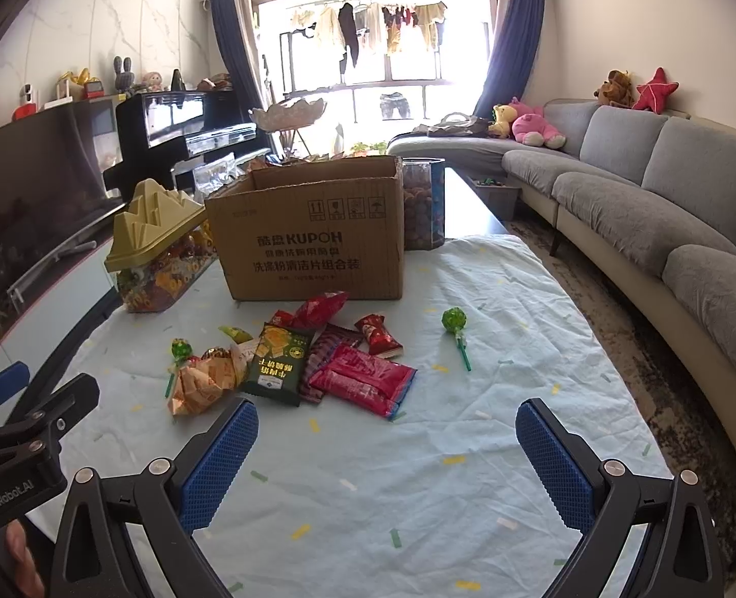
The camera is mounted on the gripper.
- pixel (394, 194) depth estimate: 30.5cm
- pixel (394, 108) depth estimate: 363.2cm
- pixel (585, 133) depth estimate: 153.8cm
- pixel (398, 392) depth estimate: 25.7cm
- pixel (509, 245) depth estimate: 47.5cm
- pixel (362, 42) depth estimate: 248.2cm
